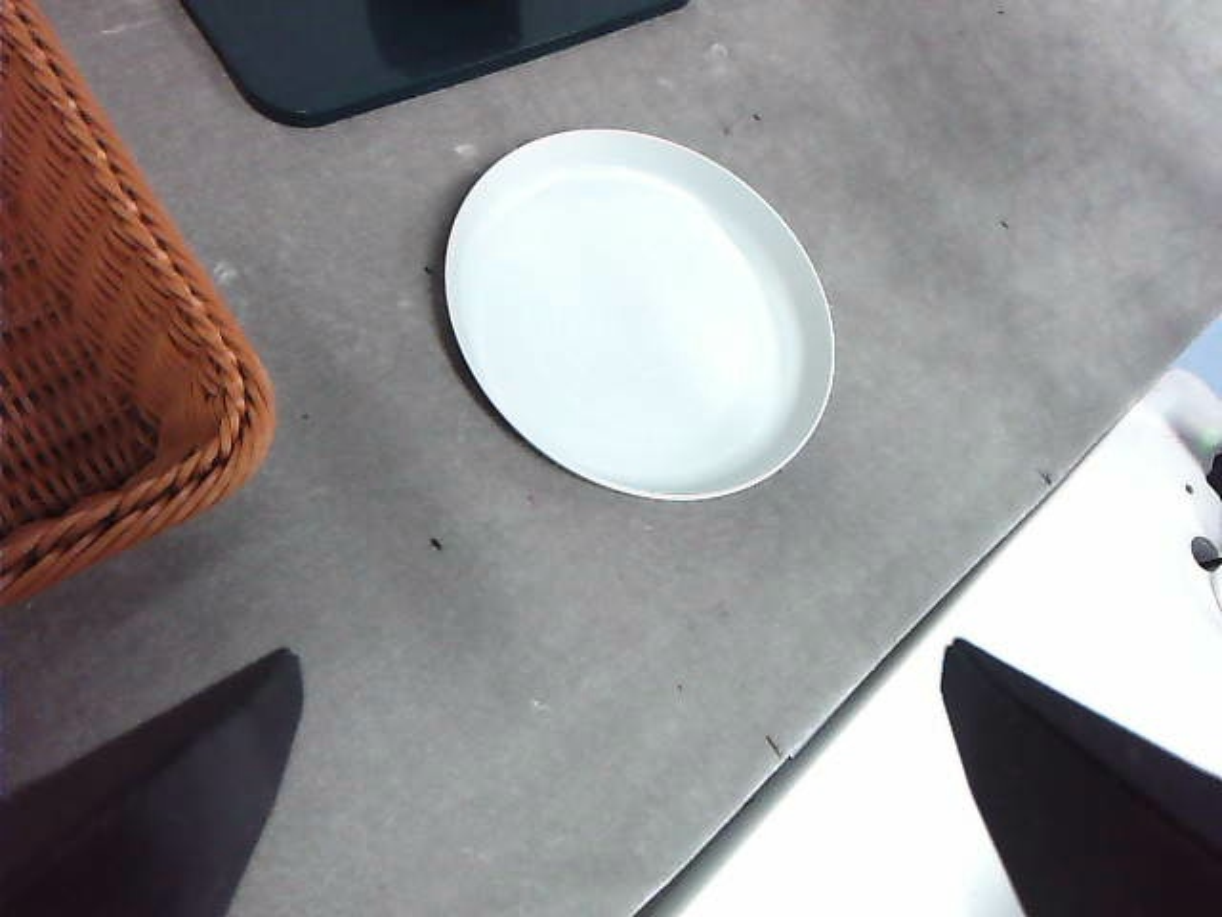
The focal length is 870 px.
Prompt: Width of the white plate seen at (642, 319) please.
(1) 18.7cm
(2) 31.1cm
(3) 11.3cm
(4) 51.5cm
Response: 1

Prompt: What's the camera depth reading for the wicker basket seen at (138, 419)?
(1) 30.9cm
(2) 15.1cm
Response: 1

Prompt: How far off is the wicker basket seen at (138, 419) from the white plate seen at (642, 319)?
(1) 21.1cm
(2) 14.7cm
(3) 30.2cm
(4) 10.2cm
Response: 1

